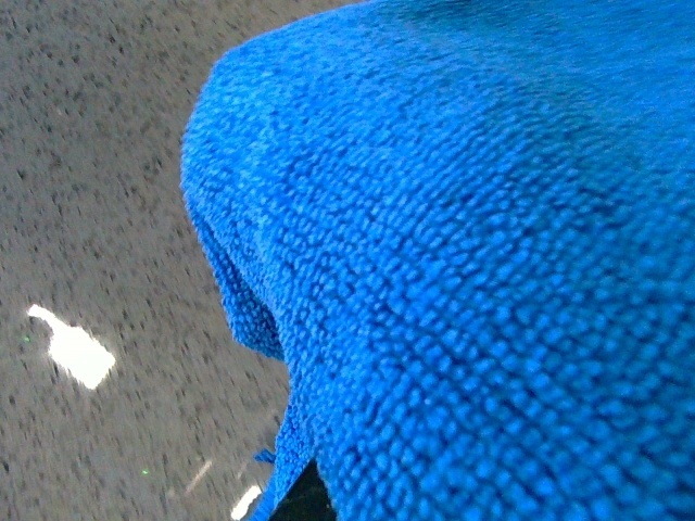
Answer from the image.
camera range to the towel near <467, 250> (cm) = 5.5
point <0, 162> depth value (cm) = 16.7
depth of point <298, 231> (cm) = 6.3
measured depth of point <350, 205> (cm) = 6.1
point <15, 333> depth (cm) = 16.1
